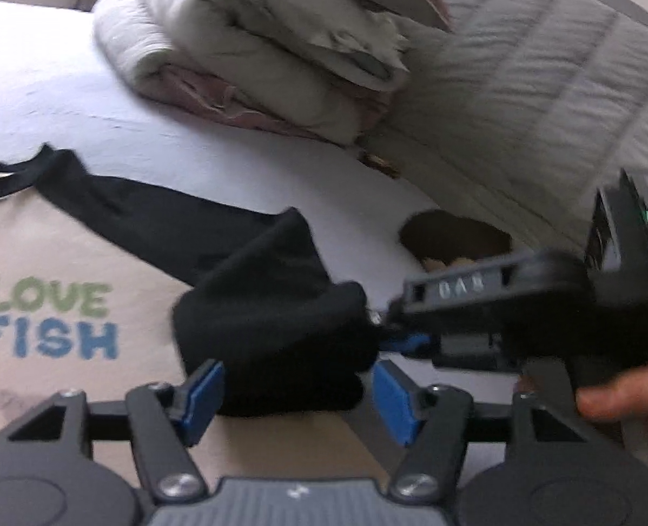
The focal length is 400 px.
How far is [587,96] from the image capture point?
56.8 cm

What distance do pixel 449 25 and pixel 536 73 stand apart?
0.204 m

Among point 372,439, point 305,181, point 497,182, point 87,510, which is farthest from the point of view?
point 497,182

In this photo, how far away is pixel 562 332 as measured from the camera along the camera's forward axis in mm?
157

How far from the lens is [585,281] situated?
0.146 m

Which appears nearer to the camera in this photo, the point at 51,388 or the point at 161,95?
the point at 51,388

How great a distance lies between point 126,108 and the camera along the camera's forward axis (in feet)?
1.453

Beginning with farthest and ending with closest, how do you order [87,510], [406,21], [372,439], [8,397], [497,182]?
[406,21]
[497,182]
[372,439]
[8,397]
[87,510]

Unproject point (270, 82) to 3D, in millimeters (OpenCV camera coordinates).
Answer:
(-80, -281, 583)

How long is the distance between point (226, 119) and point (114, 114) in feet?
0.621

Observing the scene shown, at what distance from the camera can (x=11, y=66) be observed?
0.398m

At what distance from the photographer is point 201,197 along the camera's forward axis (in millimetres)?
336

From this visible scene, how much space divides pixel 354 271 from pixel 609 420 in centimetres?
26.6

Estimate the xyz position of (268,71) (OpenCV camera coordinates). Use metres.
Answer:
(-0.081, -0.294, 0.569)

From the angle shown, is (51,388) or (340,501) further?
(51,388)

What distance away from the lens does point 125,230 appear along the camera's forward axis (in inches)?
9.89

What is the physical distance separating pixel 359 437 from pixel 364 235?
0.277 m

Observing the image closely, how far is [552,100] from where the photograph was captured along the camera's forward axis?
60.8cm

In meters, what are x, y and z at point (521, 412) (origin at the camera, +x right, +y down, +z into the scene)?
(0.047, 0.035, 0.084)

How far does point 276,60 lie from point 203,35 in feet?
0.431

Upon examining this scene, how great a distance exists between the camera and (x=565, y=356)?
0.165 meters

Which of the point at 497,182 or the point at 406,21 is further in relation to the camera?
the point at 406,21

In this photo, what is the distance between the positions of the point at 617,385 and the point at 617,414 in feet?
0.044
